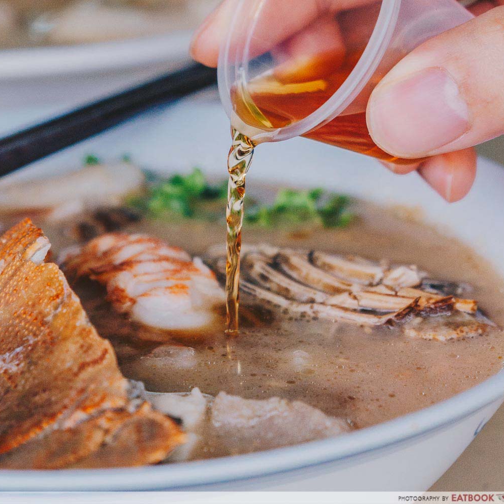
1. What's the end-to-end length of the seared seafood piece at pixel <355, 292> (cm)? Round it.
6
